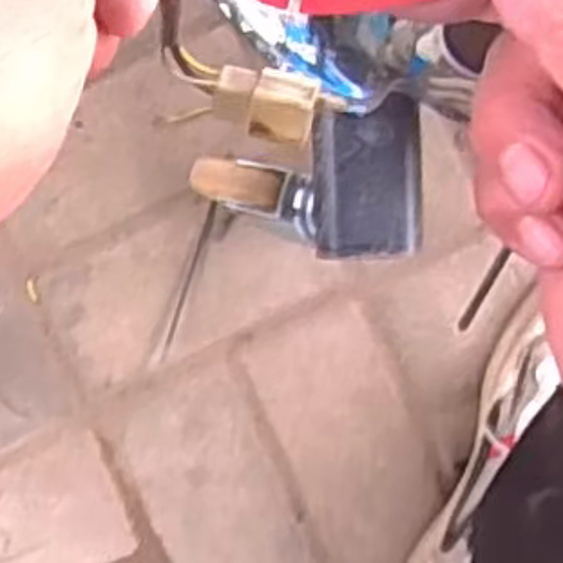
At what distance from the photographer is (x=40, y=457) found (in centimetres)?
71.8

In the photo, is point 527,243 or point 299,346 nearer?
point 527,243

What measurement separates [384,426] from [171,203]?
0.212 meters

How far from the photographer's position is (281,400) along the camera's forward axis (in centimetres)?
74.4

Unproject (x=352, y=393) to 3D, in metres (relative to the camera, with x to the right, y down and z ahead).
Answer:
(0.047, 0.076, 0.761)

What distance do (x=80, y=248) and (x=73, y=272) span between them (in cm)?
1.6

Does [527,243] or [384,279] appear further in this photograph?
[384,279]

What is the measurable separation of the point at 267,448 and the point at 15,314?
191 millimetres

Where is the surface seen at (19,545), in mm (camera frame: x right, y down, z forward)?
(-175, 176, 720)

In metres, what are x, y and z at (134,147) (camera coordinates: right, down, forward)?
(-0.096, -0.088, 0.705)

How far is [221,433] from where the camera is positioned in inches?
29.04

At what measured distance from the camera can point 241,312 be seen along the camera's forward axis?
740 mm

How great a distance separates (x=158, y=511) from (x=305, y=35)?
399 mm

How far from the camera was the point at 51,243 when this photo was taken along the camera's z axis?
0.704m

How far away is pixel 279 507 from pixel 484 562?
0.135 m

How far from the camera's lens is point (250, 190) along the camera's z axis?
672mm

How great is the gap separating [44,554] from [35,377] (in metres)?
0.120

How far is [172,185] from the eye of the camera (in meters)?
0.717

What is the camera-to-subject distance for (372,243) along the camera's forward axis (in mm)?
618

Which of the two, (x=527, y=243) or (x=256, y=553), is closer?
(x=527, y=243)

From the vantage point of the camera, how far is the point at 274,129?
1.087 ft
